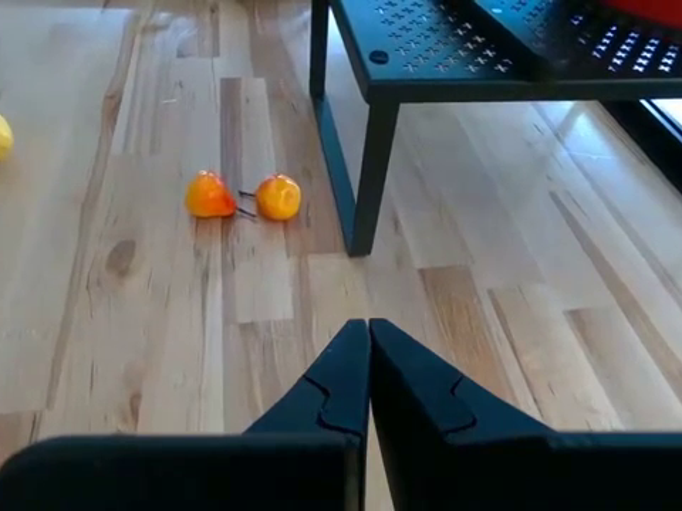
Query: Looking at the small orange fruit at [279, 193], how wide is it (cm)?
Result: I'd say 3.1 centimeters.
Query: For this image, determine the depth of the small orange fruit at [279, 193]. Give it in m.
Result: The depth is 0.322 meters.
